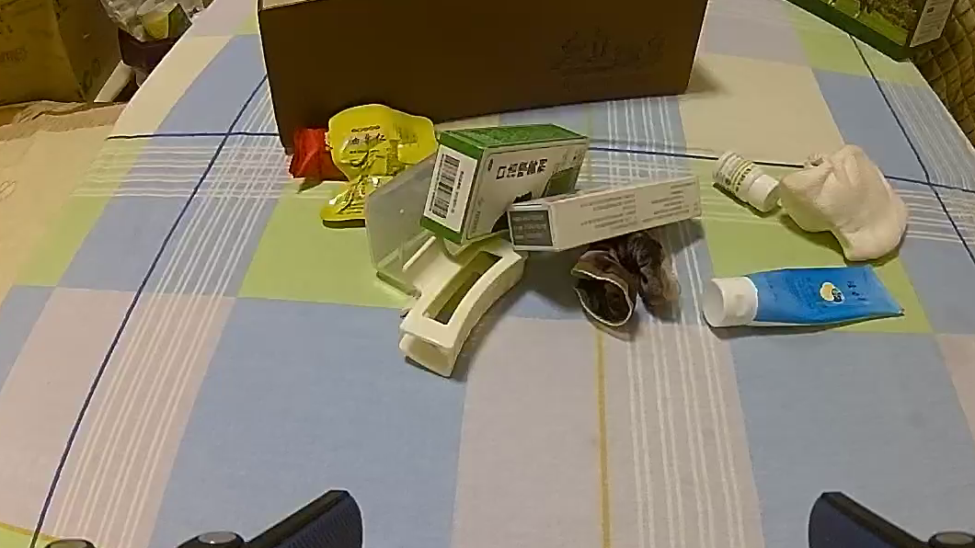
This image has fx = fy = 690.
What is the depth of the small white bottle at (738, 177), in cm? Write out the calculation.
Real size ≈ 5.3 cm
Opposite edges: (716, 164), (779, 201)
Apparent size = sqrt((779 - 716)^2 + (201 - 164)^2) = 73 px
Depth = focal length * real size / apparent size = 690 * 5.3 / 73 = 50.1 cm
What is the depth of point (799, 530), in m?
0.326
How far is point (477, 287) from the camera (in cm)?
36.9
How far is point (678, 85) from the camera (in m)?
0.563
